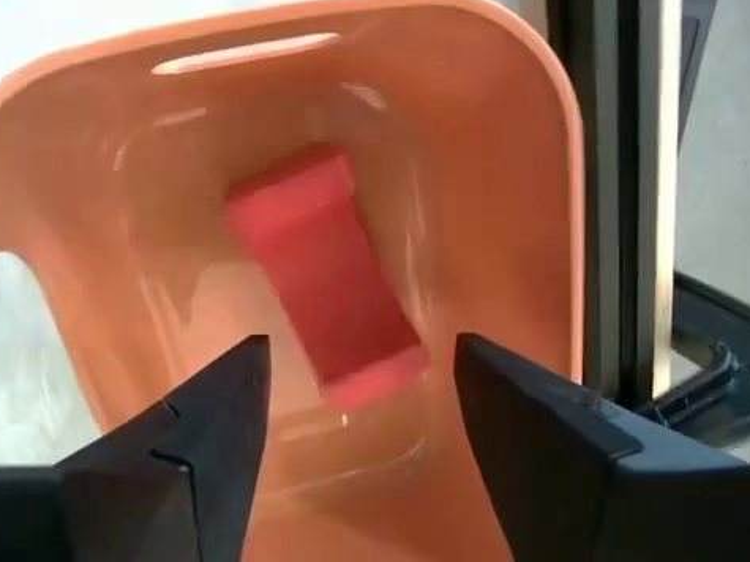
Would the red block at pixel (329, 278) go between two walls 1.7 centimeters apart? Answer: No
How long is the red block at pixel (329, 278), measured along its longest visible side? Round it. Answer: The estimate for the length of the red block at pixel (329, 278) is 7 centimeters.
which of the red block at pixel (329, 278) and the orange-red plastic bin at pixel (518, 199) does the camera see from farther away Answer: From the camera's viewpoint, the farther of the red block at pixel (329, 278) and the orange-red plastic bin at pixel (518, 199) is the red block.
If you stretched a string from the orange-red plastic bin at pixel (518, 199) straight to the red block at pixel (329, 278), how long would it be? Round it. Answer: The red block at pixel (329, 278) lies at a distance from the orange-red plastic bin at pixel (518, 199) of about 5 centimeters.
